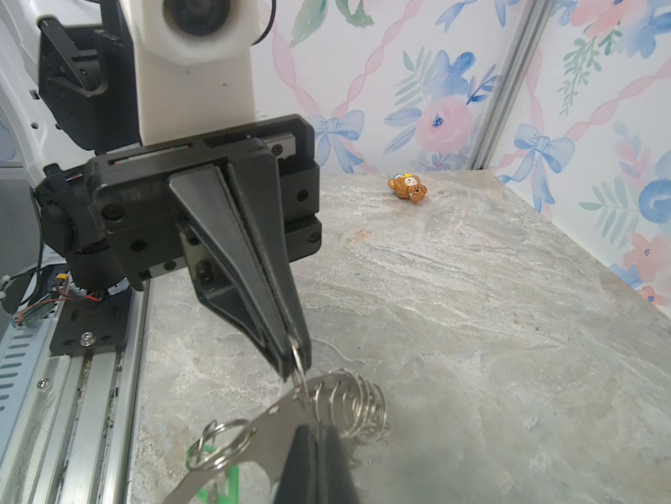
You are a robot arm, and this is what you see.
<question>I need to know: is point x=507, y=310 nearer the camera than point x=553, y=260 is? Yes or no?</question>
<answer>yes</answer>
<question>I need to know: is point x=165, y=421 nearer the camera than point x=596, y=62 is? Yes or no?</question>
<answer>yes</answer>
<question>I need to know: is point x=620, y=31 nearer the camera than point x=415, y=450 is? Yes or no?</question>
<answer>no</answer>
